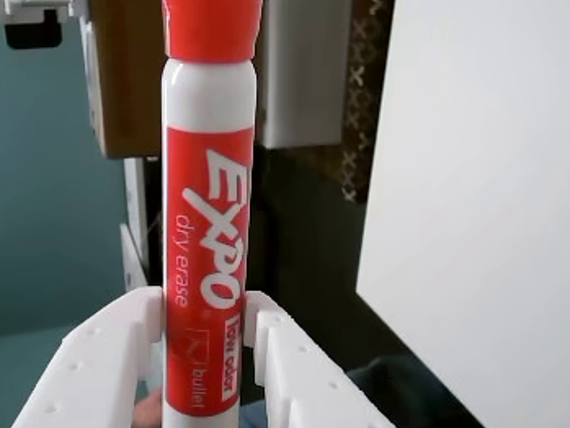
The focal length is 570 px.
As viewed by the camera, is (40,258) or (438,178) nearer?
(438,178)

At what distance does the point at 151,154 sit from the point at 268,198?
5.500 feet

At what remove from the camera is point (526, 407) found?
0.365 meters

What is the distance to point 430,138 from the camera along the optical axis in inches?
16.51

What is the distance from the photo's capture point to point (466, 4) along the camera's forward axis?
36.8 cm

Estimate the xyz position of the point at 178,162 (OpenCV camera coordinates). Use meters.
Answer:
(-0.024, -0.012, 0.125)

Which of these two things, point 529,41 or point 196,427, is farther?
point 529,41

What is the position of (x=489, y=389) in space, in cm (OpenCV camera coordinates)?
(13.4, 11.7, 39.7)

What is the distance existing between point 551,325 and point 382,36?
1.698ft

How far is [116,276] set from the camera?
290.8 cm

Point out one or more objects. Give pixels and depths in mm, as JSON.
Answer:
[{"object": "red marker", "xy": [211, 208], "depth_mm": 129}]

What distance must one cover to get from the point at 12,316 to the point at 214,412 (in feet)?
9.821

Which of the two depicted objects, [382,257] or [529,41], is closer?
[529,41]

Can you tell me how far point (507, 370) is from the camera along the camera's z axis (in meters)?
0.378

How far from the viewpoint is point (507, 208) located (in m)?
0.360

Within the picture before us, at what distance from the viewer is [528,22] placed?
32.6 cm

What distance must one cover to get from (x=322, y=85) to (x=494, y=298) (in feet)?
1.607

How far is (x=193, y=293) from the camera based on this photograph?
0.138 meters
